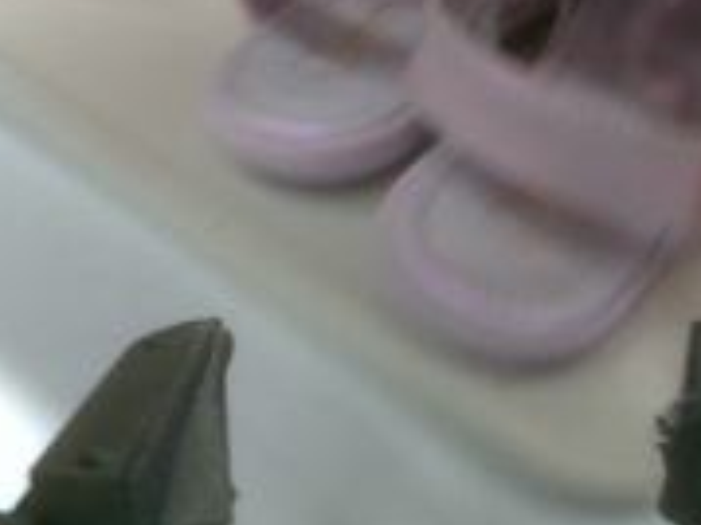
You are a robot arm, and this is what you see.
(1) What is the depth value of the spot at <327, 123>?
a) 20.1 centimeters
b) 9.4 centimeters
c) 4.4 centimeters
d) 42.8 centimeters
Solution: a
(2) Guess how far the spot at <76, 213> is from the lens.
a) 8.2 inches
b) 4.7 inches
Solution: a
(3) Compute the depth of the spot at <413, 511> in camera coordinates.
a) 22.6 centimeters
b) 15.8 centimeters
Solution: b
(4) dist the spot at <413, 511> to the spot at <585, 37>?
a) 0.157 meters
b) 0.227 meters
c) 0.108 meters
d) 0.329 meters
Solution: c
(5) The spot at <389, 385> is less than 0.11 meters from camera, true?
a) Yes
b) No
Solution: b
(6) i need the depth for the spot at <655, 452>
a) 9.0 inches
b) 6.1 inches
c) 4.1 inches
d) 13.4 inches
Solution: b
